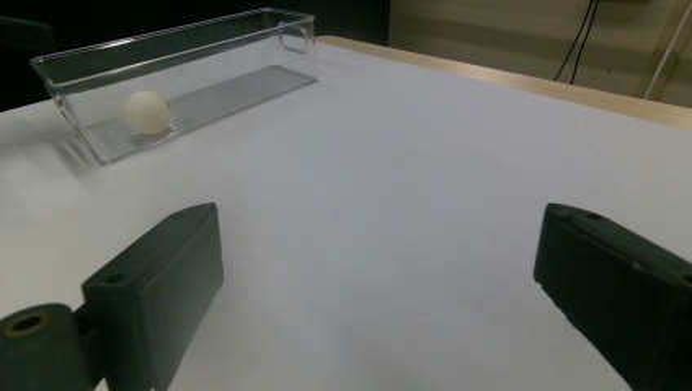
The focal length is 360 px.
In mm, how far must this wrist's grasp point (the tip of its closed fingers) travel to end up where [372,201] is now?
134

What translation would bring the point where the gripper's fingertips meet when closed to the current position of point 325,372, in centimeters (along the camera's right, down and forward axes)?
(-1.8, 7.2, 4.4)

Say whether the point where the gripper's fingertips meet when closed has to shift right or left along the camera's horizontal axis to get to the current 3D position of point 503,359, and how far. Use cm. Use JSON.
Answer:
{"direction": "right", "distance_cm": 6.0}

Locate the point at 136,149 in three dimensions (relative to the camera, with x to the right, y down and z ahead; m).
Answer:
(-0.192, -0.042, 0.323)

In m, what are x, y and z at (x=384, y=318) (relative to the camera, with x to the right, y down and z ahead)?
(0.019, 0.061, 0.175)

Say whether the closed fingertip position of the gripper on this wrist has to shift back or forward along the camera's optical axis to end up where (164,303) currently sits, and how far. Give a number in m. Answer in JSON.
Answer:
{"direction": "back", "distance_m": 0.056}

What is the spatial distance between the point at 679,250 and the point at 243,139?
12.60 inches

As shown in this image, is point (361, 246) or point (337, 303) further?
point (361, 246)

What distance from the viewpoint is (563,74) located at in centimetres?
131.0

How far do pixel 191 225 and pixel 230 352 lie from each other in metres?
0.121

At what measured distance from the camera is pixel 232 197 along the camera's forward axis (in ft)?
0.853

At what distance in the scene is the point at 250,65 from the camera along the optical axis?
360 millimetres

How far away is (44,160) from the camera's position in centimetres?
32.3

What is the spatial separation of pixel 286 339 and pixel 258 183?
136mm

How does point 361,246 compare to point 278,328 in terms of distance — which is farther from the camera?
point 361,246

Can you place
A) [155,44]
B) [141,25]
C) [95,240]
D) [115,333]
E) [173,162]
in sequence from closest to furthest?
1. [115,333]
2. [95,240]
3. [173,162]
4. [155,44]
5. [141,25]

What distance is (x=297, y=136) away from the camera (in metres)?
0.328

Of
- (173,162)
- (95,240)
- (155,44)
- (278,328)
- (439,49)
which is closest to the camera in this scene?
(278,328)

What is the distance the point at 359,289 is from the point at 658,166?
0.236 metres

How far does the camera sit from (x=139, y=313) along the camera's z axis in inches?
2.02

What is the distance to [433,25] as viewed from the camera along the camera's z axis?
5.065 ft

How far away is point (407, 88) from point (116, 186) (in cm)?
29.8

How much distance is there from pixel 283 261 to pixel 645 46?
4.729ft

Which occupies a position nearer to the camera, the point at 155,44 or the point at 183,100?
the point at 183,100

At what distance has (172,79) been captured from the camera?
0.312 m

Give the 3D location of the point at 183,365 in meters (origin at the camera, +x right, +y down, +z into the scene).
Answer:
(-0.075, 0.079, 0.163)

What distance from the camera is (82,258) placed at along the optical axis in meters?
0.221
